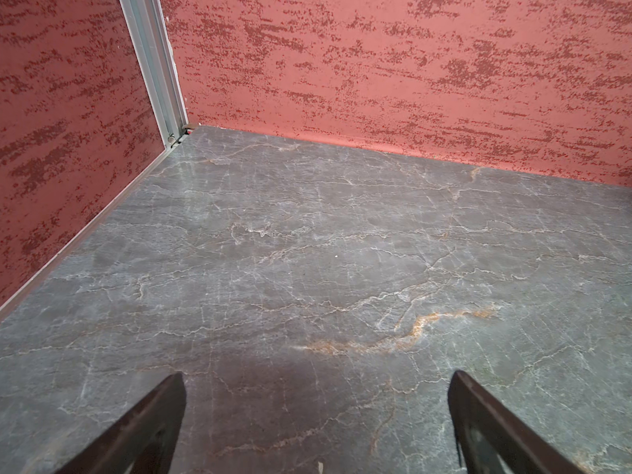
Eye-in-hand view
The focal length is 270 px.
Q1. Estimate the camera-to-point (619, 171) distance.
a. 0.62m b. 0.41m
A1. b

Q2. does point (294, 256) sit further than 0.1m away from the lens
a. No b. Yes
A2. b

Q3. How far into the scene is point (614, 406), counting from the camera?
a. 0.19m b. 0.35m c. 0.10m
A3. a

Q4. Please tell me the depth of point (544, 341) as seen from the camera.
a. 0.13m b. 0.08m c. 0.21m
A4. c

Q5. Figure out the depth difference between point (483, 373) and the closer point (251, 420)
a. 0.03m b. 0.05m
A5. a

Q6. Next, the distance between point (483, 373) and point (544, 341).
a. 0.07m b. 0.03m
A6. a

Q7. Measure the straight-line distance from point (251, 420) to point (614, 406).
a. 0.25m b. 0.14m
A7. a

